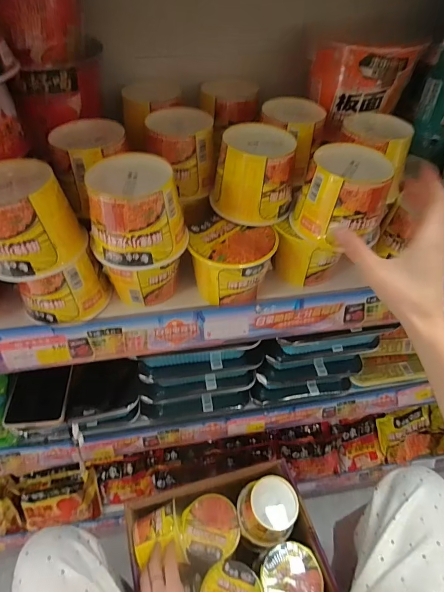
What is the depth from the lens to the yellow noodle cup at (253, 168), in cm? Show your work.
Opposite edges: (253, 122), (253, 226)
Physical size across the line of sight ≈ 11.7 cm
Size in pixels = 226 - 122 = 104 px
Focal length ≈ 360 px
Depth = focal length · physical size / size in pixels = 360 · 11.7 / 104 = 40.5 cm
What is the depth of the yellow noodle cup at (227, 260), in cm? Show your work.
Opposite edges: (216, 216), (217, 306)
Physical size across the line of sight ≈ 10.3 cm
Size in pixels = √((217 - 216)² + (306 - 216)²) = 90 px
Depth = focal length · physical size / size in pixels = 360 · 10.3 / 90 = 41.2 cm
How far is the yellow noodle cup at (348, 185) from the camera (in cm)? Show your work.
Opposite edges: (300, 190), (389, 190)
Physical size across the line of sight ≈ 9.3 cm
Size in pixels = 389 - 300 = 89 px
Depth = focal length · physical size / size in pixels = 360 · 9.3 / 89 = 37.6 cm
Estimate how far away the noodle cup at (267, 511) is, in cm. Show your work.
Opposite edges: (267, 474), (267, 546)
Physical size across the line of sight ≈ 12.2 cm
Size in pixels = 546 - 474 = 72 px
Depth = focal length · physical size / size in pixels = 360 · 12.2 / 72 = 61.0 cm
